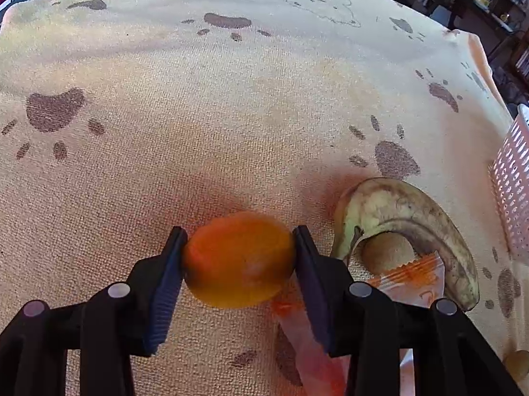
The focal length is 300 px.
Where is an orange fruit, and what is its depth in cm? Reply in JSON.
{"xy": [239, 266], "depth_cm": 9.8}
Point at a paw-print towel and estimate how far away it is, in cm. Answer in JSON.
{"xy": [194, 108], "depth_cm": 18.2}
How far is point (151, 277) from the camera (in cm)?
8.3
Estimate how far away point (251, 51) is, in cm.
21.7
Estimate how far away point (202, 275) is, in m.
0.098
